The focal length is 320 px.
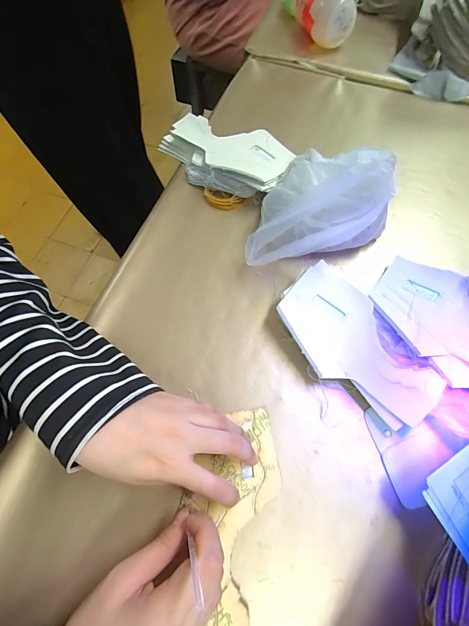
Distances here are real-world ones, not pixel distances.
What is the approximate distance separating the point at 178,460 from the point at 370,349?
20.2cm

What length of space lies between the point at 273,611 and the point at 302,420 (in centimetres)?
14.7

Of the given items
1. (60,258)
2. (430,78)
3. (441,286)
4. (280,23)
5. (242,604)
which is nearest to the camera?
(242,604)

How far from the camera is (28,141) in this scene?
57.3 centimetres

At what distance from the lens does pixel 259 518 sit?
0.273 meters

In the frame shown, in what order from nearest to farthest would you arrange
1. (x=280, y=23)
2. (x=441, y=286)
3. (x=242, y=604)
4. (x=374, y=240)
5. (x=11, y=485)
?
(x=242, y=604) → (x=11, y=485) → (x=441, y=286) → (x=374, y=240) → (x=280, y=23)

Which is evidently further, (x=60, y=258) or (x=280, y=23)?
(x=60, y=258)

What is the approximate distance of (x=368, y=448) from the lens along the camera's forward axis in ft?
0.952

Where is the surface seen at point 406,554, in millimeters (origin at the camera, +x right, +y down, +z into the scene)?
(142, 199, 260)

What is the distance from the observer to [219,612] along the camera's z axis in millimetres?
246

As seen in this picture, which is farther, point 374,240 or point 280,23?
point 280,23

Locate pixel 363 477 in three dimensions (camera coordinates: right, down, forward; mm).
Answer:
(115, 146, 282)

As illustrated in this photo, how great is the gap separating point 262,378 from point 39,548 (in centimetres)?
24.2

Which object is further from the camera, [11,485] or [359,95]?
[359,95]

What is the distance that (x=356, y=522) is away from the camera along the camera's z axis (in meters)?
0.269

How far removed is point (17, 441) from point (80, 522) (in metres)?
0.098

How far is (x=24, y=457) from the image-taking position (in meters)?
0.296

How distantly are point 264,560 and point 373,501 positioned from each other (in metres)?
0.106

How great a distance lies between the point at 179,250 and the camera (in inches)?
14.87

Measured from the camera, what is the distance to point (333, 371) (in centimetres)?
30.0

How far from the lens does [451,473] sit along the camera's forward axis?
239 mm

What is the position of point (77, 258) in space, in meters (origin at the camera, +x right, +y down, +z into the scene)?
(-0.593, -0.206, 1.188)

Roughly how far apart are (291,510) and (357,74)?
574mm
